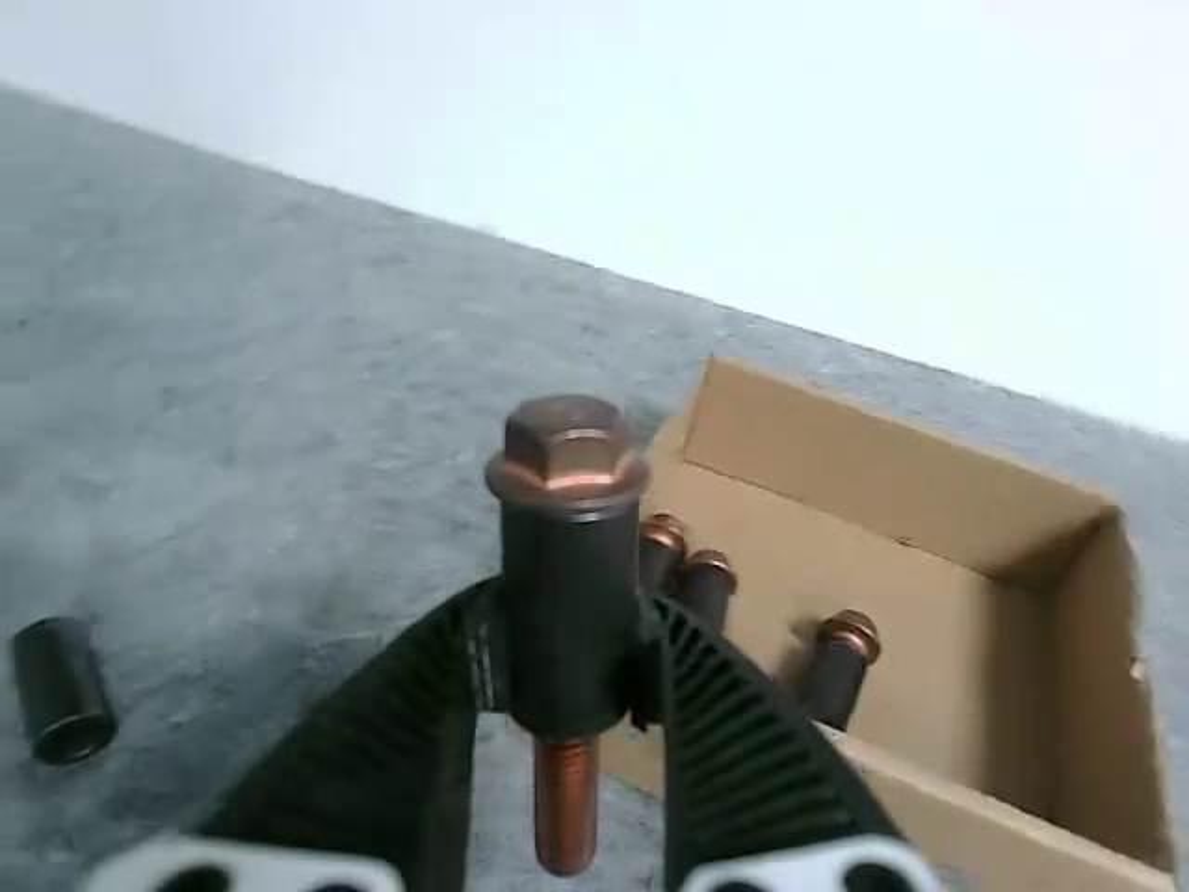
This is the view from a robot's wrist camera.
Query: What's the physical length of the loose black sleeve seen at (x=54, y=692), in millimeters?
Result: around 37 mm
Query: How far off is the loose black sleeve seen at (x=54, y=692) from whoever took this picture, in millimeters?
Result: Approximately 201 mm.
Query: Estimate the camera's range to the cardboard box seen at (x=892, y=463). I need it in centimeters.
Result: The depth is 30.9 cm.
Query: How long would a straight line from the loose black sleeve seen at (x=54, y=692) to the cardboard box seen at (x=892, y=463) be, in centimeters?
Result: Around 26.5 cm, point to point.
